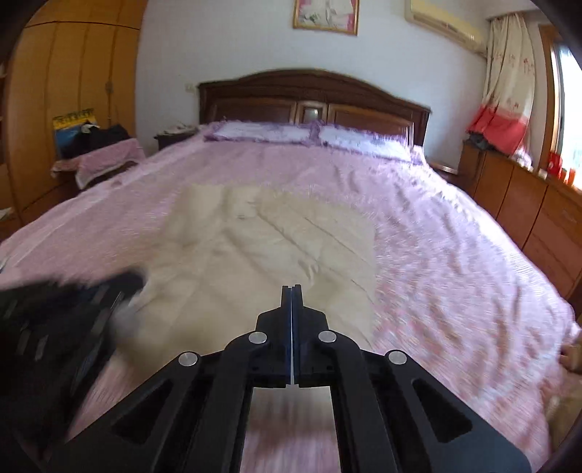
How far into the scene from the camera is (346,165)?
3.002 ft

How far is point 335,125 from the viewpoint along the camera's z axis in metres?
1.600

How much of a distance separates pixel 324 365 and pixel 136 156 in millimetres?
1981

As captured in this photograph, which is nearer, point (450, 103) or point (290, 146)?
point (290, 146)

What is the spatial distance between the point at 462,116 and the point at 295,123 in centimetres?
165.5

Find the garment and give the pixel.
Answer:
(273, 247)

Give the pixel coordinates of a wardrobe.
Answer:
[66, 72]

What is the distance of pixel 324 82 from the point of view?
1521 millimetres

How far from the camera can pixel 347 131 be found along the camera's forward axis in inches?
59.54

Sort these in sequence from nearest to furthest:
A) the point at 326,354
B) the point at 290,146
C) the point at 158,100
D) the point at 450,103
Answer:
the point at 326,354 < the point at 290,146 < the point at 450,103 < the point at 158,100

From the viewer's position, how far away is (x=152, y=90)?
1652 millimetres

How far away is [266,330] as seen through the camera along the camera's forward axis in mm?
83

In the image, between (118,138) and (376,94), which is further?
(376,94)

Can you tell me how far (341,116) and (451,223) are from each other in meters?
1.452

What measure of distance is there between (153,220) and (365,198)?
521mm

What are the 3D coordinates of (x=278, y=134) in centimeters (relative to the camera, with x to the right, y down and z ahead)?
(-7.2, -68.9, 138.2)

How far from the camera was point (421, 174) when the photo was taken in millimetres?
1036

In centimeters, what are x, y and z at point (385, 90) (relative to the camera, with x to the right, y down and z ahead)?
(82.9, -127.5, 150.5)

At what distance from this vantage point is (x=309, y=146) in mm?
1233
